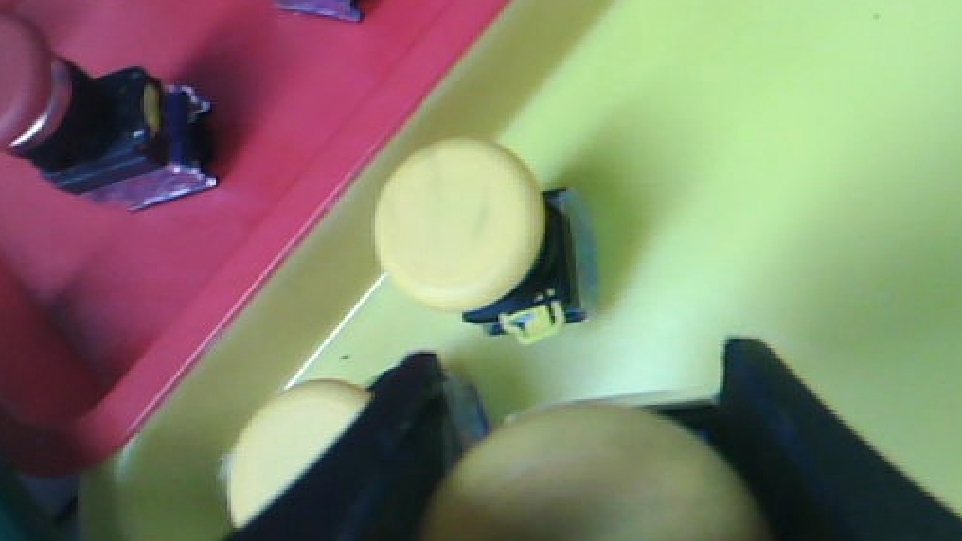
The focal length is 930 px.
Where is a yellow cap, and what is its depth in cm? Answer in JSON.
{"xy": [461, 214], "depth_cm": 19.9}
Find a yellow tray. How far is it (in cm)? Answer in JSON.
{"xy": [849, 69], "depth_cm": 26.2}
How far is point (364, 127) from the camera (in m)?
0.259
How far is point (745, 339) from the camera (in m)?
0.114
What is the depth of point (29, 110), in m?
0.235
